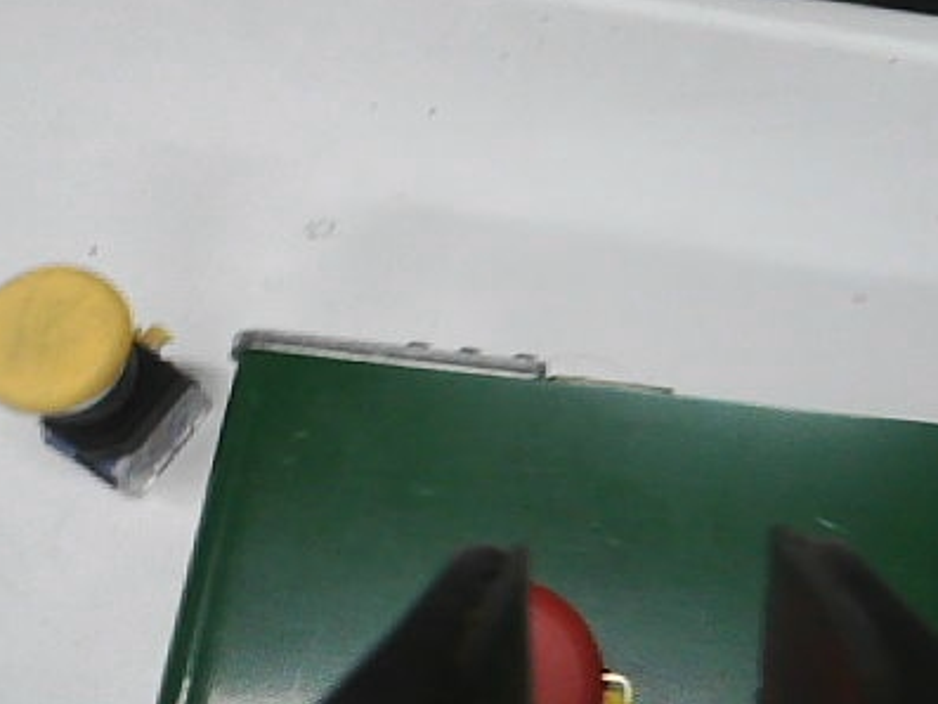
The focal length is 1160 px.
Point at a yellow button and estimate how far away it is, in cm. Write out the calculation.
Pixel: (53, 339)
Edges: (50, 268), (50, 412)
Size in the image = 412 - 268 = 144 px
True size ≈ 3.6 cm
Depth = focal length * true size / size in the image = 1160 * 3.6 / 144 = 29.0 cm
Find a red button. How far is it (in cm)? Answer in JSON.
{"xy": [565, 653], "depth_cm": 25.1}
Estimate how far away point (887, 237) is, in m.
0.39
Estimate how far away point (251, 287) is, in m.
0.37
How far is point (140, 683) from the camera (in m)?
0.33
